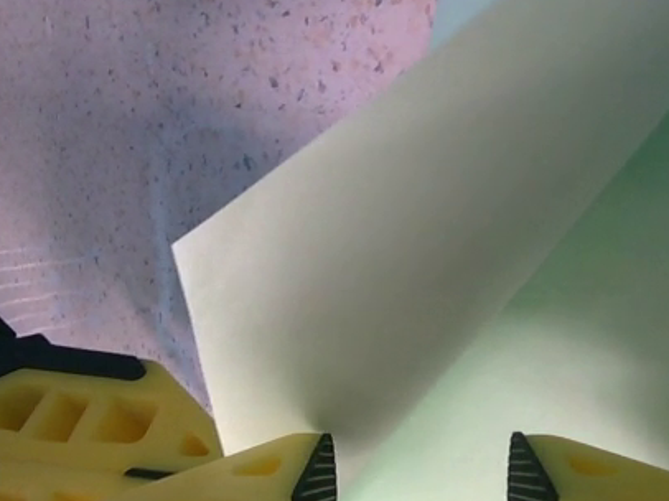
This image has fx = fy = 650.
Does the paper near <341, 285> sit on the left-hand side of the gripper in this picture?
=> Yes.
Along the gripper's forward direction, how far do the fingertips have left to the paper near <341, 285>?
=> 2.6 cm.
